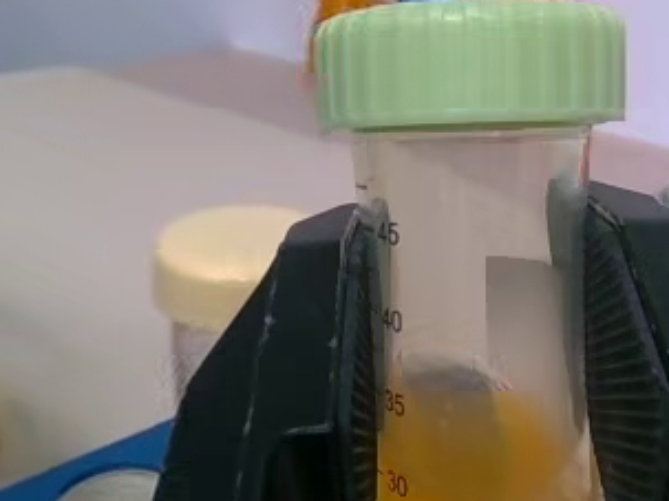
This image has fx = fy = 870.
Operator: How far is point (x=303, y=391) located from point (x=224, y=12)? Measure in millimeters.
Robot: About 936 millimeters
Operator: Check whether the distance from the camera to point (x=579, y=493) exceeds 40 millimeters. Yes or no?
Robot: Yes
Operator: What's the camera's distance to point (x=241, y=237)? Measure in millimeters.
Robot: About 169 millimeters
Operator: Tell me how far into the scene point (x=224, y=12) sits, measured from the camera. Measure in millimeters.
Robot: About 957 millimeters
Operator: Pick the nearer of point (x=391, y=224) and point (x=303, y=391).
Robot: Point (x=303, y=391)
